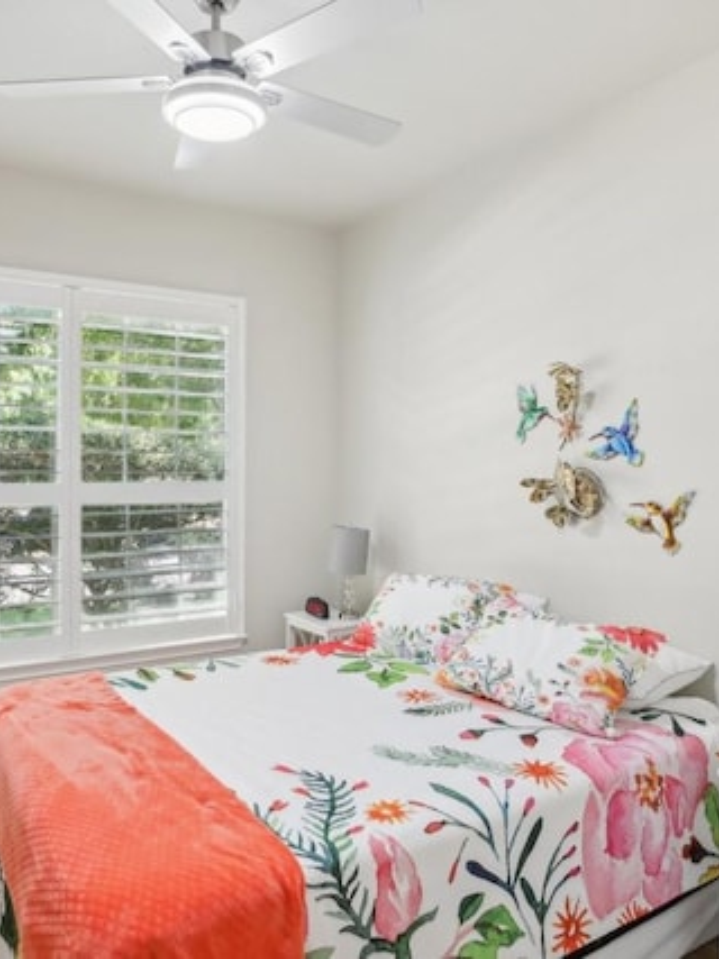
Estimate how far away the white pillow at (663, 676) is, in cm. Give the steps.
Endpoints: (627, 707), (707, 659)
True size: about 29.5 cm
Size in the image = sqrt((707 - 627)^2 + (707 - 659)^2) = 93 px
Focal length: about 760 px
Distance = focal length * true size / size in the image = 760 * 29.5 / 93 = 241.1 cm
